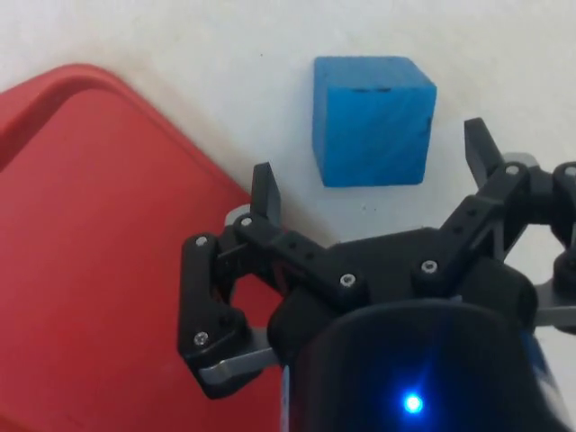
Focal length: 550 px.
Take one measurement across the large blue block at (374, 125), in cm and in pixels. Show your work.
Actual size ~ 6.6 cm
Edges: (374, 57), (374, 184)
Size in pixels = 184 - 57 = 127 px
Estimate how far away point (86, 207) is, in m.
0.313
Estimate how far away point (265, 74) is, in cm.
28.3
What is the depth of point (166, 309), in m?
0.355
